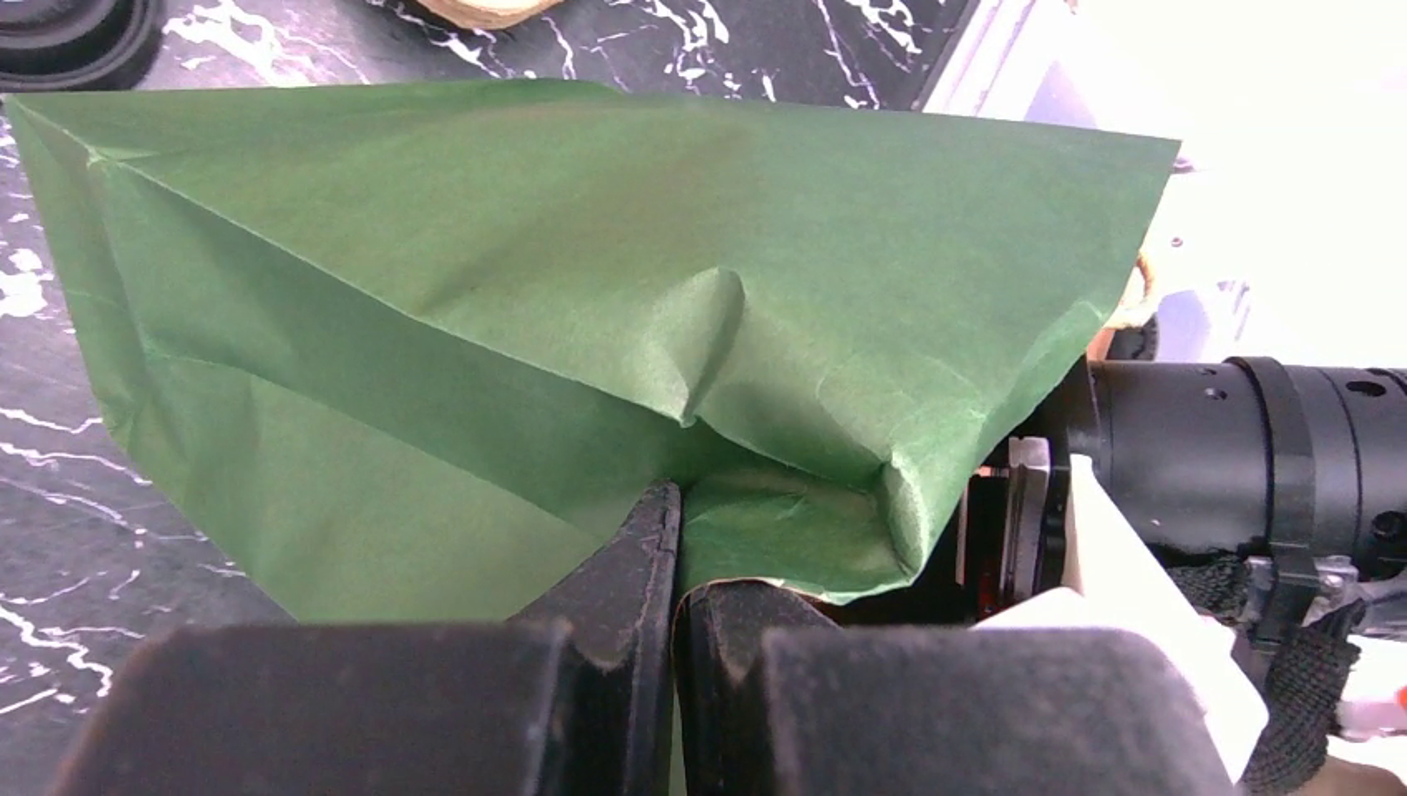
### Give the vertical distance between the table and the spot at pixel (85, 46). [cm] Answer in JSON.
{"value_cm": 3}

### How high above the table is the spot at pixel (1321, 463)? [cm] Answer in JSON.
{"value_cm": 31}

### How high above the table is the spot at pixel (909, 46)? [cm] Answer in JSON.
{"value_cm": 0}

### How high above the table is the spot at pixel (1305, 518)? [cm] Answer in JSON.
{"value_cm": 31}

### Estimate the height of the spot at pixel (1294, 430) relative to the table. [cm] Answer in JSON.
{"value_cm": 31}

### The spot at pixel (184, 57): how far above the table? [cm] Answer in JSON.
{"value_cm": 0}

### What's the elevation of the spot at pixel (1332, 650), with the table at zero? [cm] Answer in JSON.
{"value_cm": 32}

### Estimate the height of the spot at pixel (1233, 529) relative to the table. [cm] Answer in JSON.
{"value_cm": 30}

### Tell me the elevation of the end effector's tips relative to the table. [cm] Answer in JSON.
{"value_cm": 24}

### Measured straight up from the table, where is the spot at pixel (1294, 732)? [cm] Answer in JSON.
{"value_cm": 31}

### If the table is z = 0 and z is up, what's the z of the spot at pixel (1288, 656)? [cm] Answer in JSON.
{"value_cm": 31}

